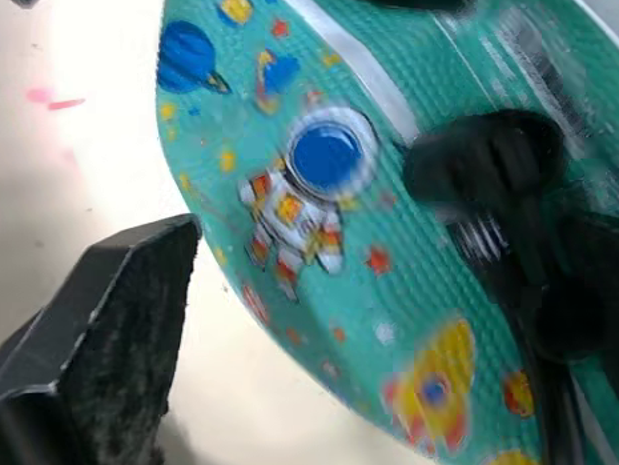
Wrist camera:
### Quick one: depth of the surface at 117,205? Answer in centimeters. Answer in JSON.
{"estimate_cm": 20.6}

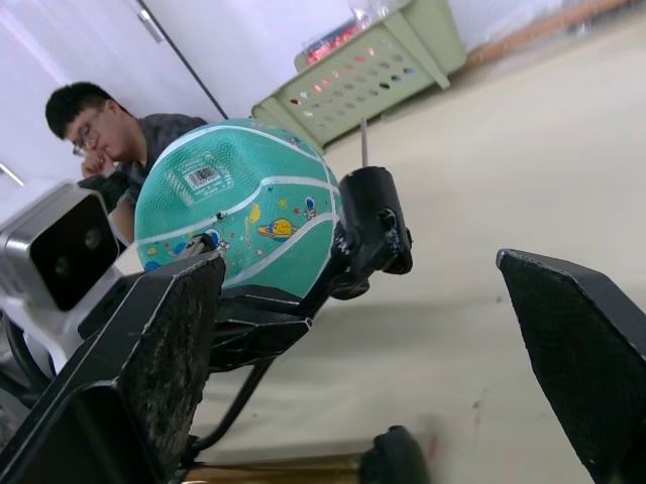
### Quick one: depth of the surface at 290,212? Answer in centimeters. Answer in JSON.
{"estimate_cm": 24.7}

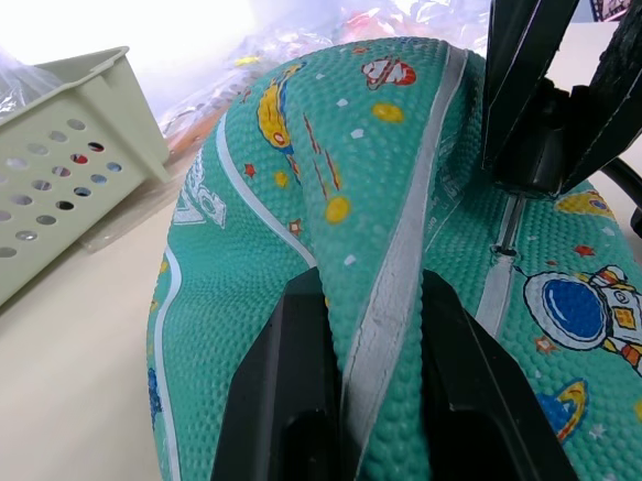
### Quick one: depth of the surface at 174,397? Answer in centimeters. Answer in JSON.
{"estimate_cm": 10.7}

